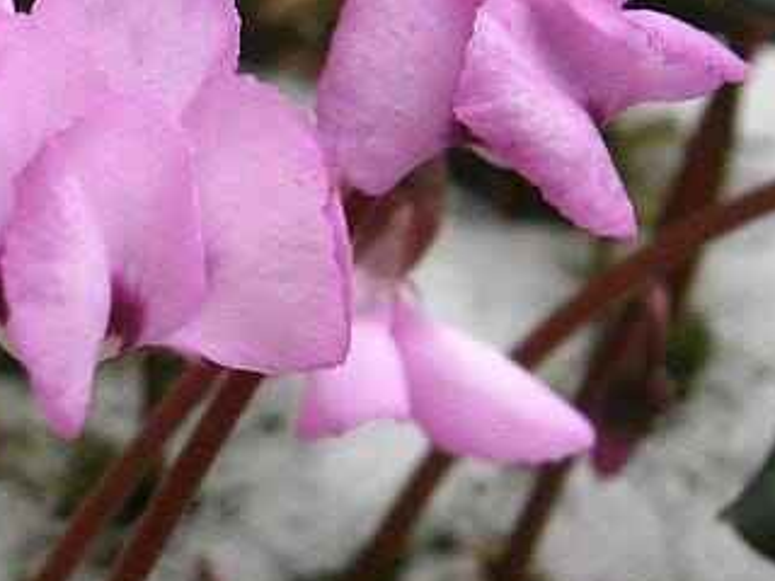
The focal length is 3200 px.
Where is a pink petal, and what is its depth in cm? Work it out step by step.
Pixel: (102, 248)
Edges: (49, 422), (146, 98)
Apparent span = √((146 − 49)² + (422 − 98)²) = 338 px
Real span ≈ 1.3 cm
Distance = focal length × real span / apparent span = 3200 × 1.3 / 338 = 12.3 cm
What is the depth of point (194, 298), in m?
0.13
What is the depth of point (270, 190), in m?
0.13
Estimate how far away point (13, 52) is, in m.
0.13
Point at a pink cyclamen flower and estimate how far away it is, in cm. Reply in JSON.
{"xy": [83, 182], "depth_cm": 12.5}
